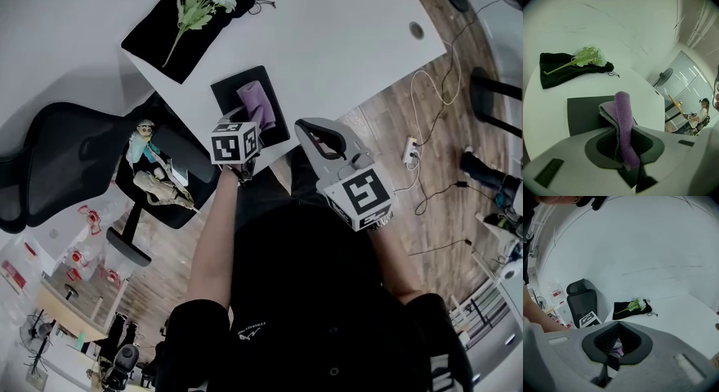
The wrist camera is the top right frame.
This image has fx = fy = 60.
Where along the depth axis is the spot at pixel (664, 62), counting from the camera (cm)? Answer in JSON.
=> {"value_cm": 158.9}
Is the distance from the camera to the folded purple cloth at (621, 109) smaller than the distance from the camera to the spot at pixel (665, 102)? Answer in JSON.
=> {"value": true}
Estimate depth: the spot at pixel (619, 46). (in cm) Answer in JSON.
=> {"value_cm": 40.2}
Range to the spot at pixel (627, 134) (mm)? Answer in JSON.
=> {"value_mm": 84}
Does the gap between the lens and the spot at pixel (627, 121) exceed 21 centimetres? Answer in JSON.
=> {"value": false}
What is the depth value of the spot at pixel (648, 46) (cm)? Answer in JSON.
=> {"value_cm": 60.8}
